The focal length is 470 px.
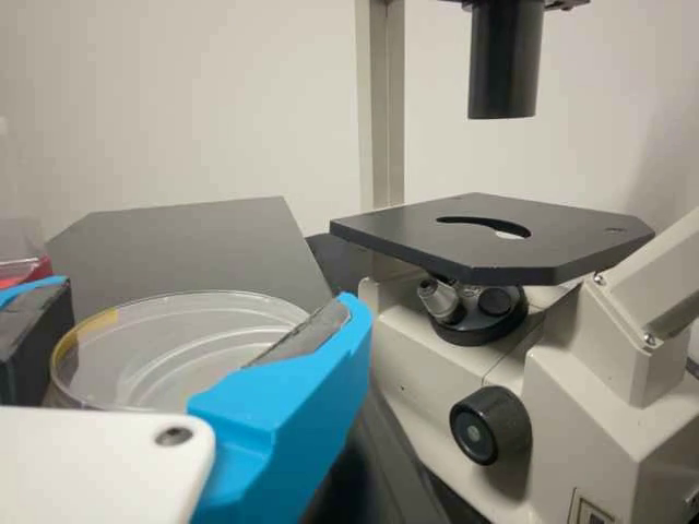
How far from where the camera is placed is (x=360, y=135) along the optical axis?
42.5 cm

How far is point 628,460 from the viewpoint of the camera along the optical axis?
9.48 inches

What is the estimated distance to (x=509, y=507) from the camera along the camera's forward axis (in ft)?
0.993

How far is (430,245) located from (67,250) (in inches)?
12.81

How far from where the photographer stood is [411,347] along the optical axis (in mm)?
370

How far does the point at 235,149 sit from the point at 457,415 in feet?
2.242

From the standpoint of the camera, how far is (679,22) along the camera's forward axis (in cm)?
40.0

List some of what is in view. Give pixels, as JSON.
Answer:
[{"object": "lid", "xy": [164, 344]}]

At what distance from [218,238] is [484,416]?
277mm

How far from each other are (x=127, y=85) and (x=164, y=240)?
50.9cm

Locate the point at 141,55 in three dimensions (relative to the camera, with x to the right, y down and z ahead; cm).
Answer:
(-34.5, -34.2, 79.8)

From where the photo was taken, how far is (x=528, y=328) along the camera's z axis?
0.334 meters

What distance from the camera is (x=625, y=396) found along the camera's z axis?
261mm

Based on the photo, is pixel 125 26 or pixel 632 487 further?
pixel 125 26

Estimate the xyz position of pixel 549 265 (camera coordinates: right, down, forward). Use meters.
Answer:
(0.108, 0.003, 0.258)

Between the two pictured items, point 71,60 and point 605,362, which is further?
point 71,60

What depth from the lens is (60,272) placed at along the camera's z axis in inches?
14.39

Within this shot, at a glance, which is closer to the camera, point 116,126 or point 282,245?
point 282,245
